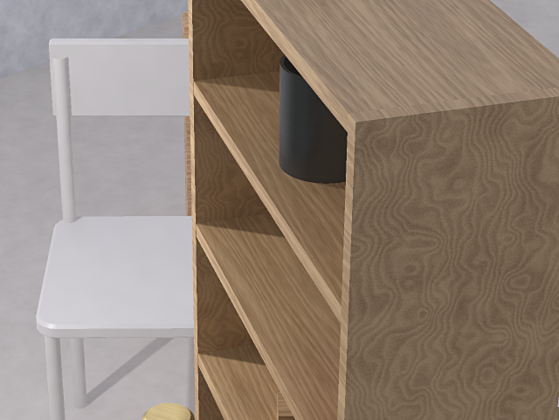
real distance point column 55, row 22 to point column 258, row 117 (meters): 3.76
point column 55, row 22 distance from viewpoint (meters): 5.05
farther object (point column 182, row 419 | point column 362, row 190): point column 182, row 419
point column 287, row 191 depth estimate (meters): 1.27
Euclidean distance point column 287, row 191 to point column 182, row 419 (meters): 0.38
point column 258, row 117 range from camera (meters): 1.40
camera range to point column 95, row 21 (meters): 5.18
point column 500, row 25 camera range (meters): 1.19
